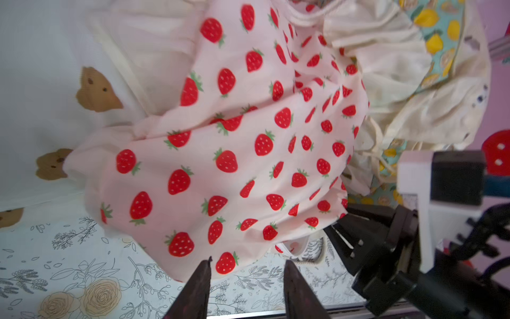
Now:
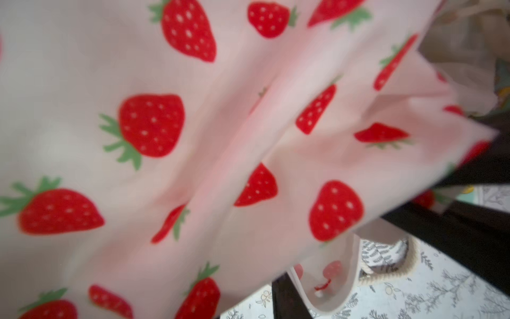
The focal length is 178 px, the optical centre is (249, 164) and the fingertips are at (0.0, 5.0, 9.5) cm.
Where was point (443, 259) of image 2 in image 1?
[334, 262]
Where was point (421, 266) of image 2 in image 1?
[324, 263]
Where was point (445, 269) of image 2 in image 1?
[334, 268]
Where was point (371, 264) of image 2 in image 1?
[302, 256]
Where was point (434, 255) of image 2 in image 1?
[331, 259]
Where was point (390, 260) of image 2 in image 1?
[311, 256]
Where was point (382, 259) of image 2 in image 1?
[308, 255]
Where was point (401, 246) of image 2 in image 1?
[318, 250]
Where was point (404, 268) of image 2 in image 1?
[316, 261]
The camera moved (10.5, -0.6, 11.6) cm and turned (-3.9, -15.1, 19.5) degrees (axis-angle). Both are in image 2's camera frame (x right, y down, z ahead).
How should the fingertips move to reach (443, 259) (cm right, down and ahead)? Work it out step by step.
Match in image 1: (334, 262)
Lens distortion: small, but non-square pixels can throw off triangulation
Depth by eye ~ 18.9 cm
Right of the camera ~ 20.7 cm
Down from the camera ~ 9.5 cm
From the fingertips = (right, down, depth) - fingertips = (20.7, 9.5, 18.9) - (0.0, 5.0, 9.5) = (20.7, 4.5, 9.4) cm
Between the fingers? no
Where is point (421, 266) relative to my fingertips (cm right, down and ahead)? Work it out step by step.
Match in image 1: (324, 263)
Lens distortion: small, but non-square pixels can throw off triangulation
Depth by eye ~ 18.5 cm
Right of the camera ~ 18.0 cm
Down from the camera ~ 9.9 cm
From the fingertips = (right, down, depth) - fingertips = (18.0, 9.9, 18.5) - (0.0, 5.0, 9.5) = (18.0, 4.9, 9.0) cm
Between the fingers? no
